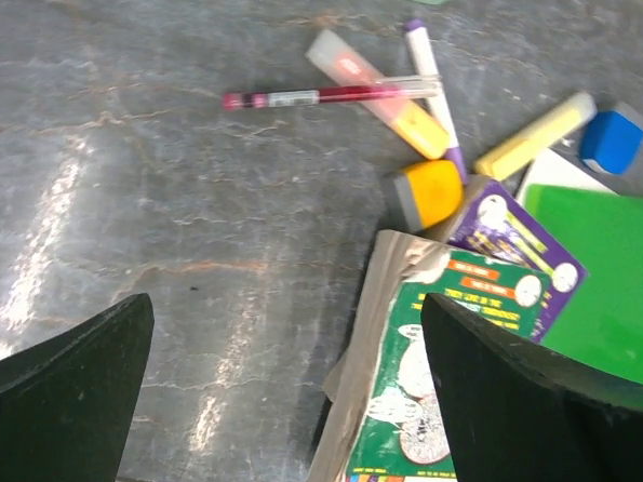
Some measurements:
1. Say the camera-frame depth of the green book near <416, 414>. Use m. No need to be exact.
0.32 m
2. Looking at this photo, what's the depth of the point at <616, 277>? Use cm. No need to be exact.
43 cm
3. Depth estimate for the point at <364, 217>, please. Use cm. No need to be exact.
34 cm
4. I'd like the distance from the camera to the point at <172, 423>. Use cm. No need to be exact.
31 cm
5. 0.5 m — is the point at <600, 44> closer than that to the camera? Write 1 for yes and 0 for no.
1
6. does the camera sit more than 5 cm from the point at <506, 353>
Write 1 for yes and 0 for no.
1
